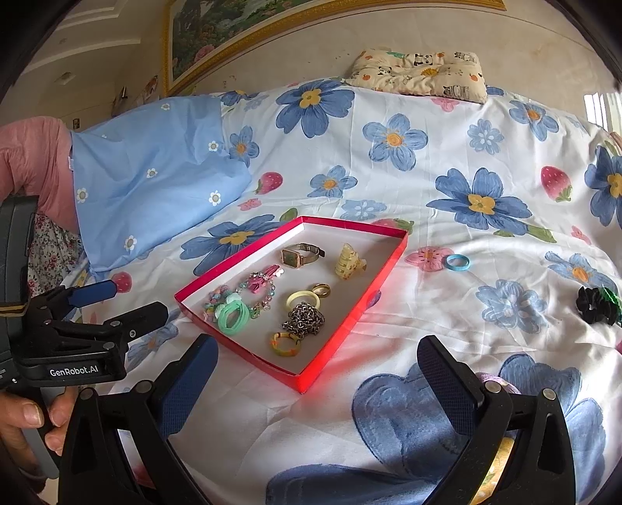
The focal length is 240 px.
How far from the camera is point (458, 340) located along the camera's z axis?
7.58 inches

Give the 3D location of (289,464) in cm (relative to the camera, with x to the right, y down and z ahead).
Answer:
(-1.7, 12.9, 11.5)

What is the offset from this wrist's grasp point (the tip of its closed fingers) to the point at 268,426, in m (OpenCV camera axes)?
(-0.035, 0.079, 0.013)

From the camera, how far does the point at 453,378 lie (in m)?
0.07

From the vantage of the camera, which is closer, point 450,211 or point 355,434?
point 355,434

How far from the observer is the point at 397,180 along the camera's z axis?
60.6cm

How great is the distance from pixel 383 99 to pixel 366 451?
75.4cm

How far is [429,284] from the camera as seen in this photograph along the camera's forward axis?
0.29m

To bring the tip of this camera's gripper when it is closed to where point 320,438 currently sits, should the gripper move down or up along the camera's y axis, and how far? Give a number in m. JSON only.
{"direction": "down", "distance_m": 0.077}

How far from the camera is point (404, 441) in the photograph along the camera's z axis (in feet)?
0.37

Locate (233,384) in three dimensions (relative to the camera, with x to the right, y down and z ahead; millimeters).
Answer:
(-71, 103, 182)

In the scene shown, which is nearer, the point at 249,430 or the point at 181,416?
the point at 181,416

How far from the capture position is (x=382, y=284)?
297mm

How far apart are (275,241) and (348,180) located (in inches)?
14.08

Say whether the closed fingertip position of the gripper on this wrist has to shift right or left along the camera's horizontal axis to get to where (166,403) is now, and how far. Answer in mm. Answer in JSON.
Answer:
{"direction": "left", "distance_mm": 48}

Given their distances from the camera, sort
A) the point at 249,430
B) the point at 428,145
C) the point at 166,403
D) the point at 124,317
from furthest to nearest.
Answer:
the point at 428,145, the point at 249,430, the point at 124,317, the point at 166,403

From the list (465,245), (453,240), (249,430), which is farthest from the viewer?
(453,240)

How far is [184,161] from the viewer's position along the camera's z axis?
2.532 ft

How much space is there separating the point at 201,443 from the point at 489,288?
0.36 metres

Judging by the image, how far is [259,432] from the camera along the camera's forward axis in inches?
5.42

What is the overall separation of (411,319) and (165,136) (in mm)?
1005

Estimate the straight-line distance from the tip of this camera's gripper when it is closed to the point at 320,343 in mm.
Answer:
101

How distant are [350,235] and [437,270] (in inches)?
6.50

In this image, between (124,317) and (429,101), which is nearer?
(124,317)

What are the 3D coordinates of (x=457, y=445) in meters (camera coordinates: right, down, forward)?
(0.091, 0.115, 0.100)

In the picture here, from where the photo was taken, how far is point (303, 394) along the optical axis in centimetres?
17.2

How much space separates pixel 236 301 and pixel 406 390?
0.673ft
